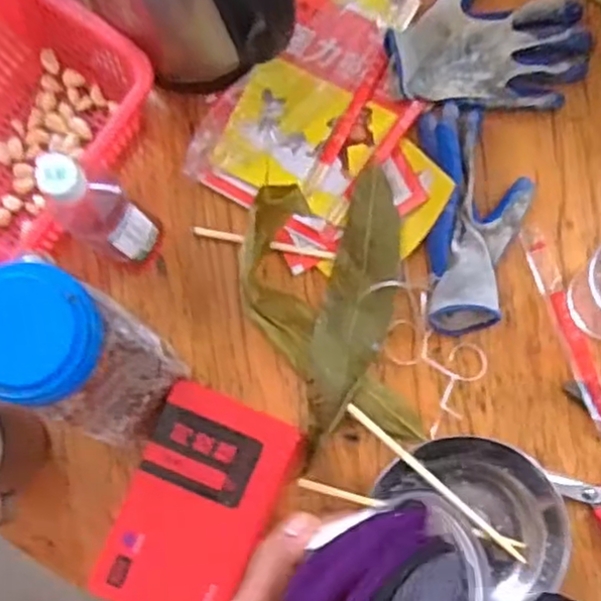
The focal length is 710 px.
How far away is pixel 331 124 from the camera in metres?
0.73

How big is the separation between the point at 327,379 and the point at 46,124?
372mm

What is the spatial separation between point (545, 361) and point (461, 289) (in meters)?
0.11

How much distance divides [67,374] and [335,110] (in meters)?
0.36

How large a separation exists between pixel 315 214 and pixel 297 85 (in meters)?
0.12

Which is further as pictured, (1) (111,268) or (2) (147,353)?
(1) (111,268)

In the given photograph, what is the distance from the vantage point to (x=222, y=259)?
736 millimetres

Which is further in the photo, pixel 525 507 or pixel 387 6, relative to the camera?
pixel 387 6

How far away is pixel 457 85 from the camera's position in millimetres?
719

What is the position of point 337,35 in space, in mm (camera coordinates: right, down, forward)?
(41, -247, 746)

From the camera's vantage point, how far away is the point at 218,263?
2.416 feet

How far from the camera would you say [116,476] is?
69.8 cm

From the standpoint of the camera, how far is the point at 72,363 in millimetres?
547

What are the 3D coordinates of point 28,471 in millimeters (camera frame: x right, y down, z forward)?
(-261, 170, 700)

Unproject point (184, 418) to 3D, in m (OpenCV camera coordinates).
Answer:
(-0.101, 0.108, 0.631)

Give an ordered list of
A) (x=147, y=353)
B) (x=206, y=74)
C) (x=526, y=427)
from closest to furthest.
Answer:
(x=147, y=353) < (x=526, y=427) < (x=206, y=74)

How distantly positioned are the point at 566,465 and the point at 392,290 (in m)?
0.24

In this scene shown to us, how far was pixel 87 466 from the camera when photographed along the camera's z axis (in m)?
0.71

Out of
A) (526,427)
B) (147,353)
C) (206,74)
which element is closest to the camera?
(147,353)

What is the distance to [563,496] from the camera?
0.62 metres

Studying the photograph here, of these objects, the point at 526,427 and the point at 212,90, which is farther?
the point at 212,90

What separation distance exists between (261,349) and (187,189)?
17.5 centimetres

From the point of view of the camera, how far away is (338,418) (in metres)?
0.66
